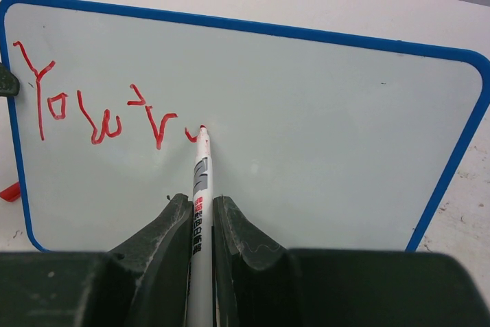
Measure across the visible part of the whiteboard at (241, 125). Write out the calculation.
Physical span ≈ 30.6 cm
Edges: (12, 125), (477, 125)
Span in the image = 477 - 12 = 465 px
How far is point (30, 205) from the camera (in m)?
0.255
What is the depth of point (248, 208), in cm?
21.0
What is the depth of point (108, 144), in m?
0.217
